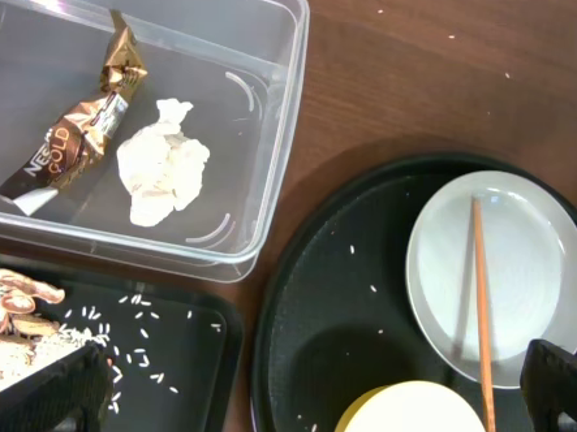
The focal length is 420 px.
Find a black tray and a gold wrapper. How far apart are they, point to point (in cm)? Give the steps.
Black tray: at (340, 342), depth ≈ 33.9 cm
Gold wrapper: at (80, 134), depth ≈ 29.4 cm
Offset in the image plane ≈ 24.3 cm
Depth offset = 33.9 - 29.4 = 4.5 cm
Total distance = sqrt(offset in the image plane^2 + depth offset^2) = sqrt(24.3^2 + 4.5^2) = 24.7 cm
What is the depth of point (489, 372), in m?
0.35
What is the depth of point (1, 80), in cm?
31.5
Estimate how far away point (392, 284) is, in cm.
36.1
